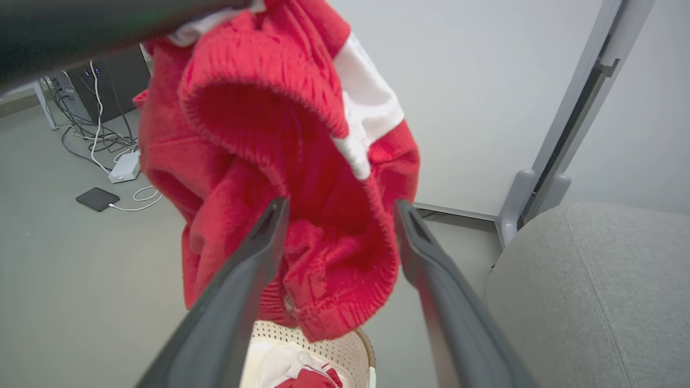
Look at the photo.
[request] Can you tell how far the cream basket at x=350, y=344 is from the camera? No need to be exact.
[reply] 44 cm
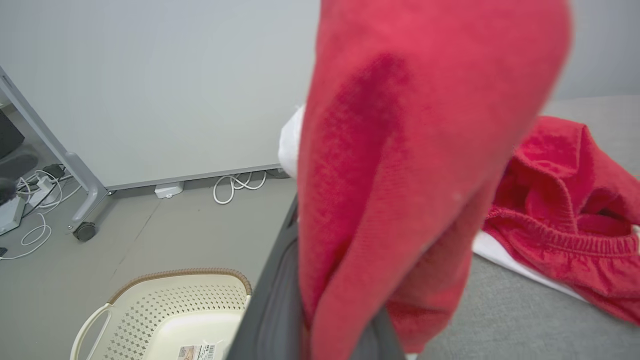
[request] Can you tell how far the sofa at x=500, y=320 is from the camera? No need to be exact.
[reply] 18 cm
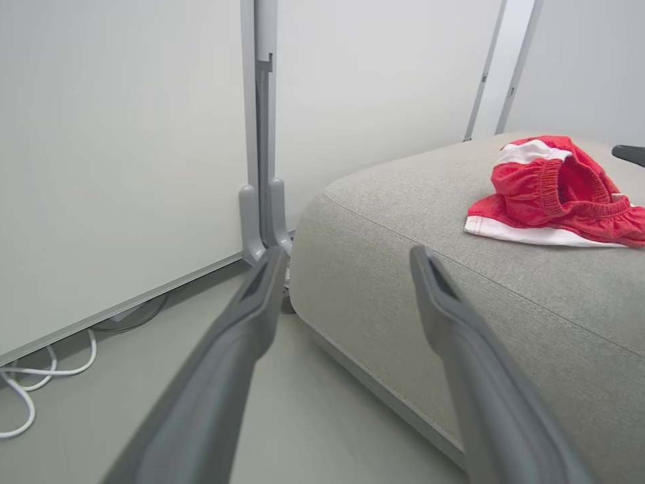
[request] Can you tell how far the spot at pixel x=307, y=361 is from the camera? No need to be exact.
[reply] 64 cm
